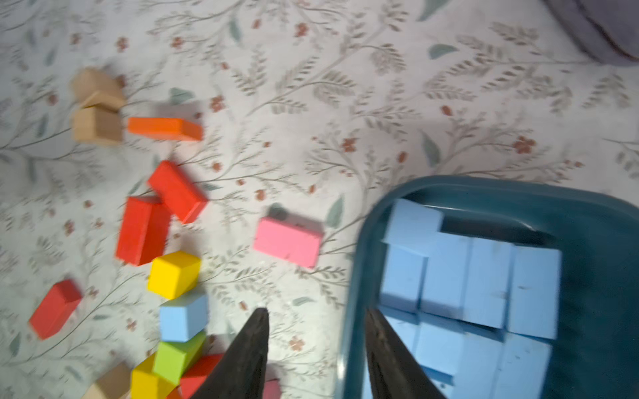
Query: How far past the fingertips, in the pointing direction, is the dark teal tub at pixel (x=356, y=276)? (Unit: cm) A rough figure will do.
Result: Approx. 4 centimetres
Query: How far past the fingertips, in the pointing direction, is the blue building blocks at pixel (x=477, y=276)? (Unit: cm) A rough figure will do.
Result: Approx. 6 centimetres
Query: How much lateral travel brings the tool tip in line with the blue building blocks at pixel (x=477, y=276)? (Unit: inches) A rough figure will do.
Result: Right by 5 inches
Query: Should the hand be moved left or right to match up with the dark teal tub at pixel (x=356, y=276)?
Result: Right
